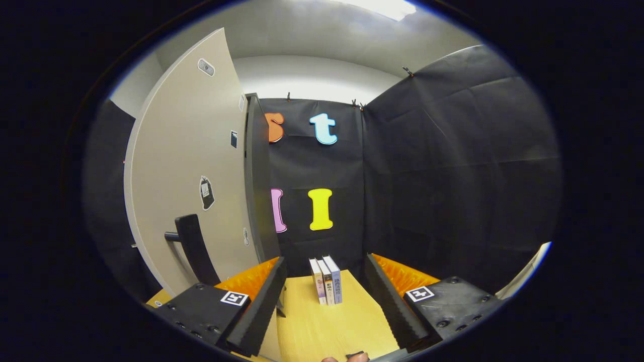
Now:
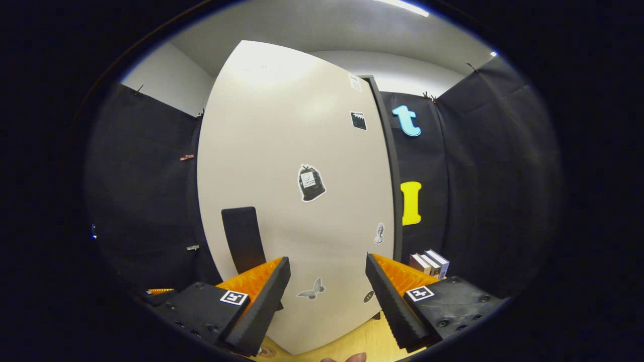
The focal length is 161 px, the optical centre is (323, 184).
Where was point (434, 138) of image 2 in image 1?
[353, 146]
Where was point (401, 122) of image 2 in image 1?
[317, 130]
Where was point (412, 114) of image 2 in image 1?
[331, 122]
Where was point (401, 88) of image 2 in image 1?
[329, 95]
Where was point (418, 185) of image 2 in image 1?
[329, 192]
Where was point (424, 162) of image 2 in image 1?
[338, 169]
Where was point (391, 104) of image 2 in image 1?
[311, 112]
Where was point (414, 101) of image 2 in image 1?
[339, 109]
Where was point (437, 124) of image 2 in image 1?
[359, 132]
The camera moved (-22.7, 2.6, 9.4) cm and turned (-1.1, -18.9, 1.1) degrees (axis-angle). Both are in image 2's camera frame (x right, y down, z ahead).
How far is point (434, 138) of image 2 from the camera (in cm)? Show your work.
Same point in image 1: (353, 146)
Lens distortion: too large to triangulate
Depth by eye ≈ 89.3 cm
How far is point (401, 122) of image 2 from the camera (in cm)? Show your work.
Same point in image 1: (317, 130)
Lens distortion: too large to triangulate
Depth by eye ≈ 90.4 cm
